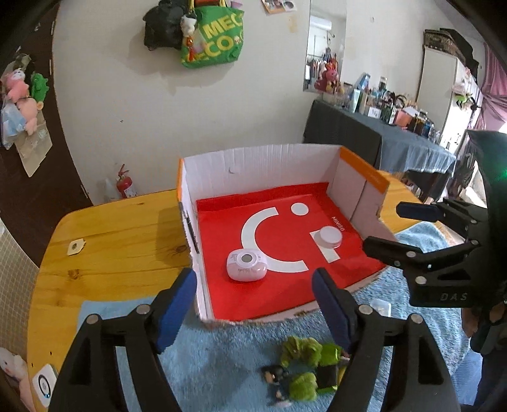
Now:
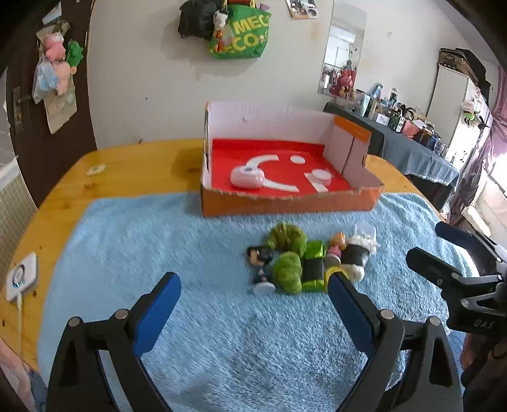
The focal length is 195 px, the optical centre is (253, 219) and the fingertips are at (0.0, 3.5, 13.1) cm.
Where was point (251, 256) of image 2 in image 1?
[266, 376]
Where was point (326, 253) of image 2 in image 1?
[340, 356]
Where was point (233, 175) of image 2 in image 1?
[230, 268]
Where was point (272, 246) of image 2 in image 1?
[286, 365]
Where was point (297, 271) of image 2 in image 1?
[313, 389]
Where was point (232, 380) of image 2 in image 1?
out of view
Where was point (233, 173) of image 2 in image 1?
[229, 265]
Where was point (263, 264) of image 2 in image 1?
[279, 383]
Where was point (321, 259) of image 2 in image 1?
[335, 366]
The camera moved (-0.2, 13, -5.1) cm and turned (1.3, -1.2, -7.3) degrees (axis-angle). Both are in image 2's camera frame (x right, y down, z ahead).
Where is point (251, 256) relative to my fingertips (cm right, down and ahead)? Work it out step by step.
Match in image 1: (266, 376)
Lens distortion: too large to triangulate
Depth by eye ≈ 20.0 cm
Right of the camera = (x − centre x) × depth ÷ focal length = (251 − 253) × 20.0 ÷ 195 = -0.2 cm
Down from the camera = (y − centre y) × depth ÷ focal length = (256 − 219) × 20.0 ÷ 195 = 3.8 cm
Offset = (right, down, depth) − fingertips = (-0.2, 3.8, 20.0) − (0.0, 3.5, 13.1) = (-0.2, 0.3, 6.9) cm
Is that point where the fingertips would close? no
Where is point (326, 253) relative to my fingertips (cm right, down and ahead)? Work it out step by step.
Match in image 1: (340, 356)
Lens distortion: too large to triangulate
Depth by eye ≈ 21.2 cm
Right of the camera ≈ 8.4 cm
Down from the camera ≈ 3.9 cm
Offset = (right, down, depth) − fingertips = (8.4, 3.9, 21.2) − (0.0, 3.5, 13.1) = (8.4, 0.4, 8.1) cm
Is that point where the fingertips would close? no
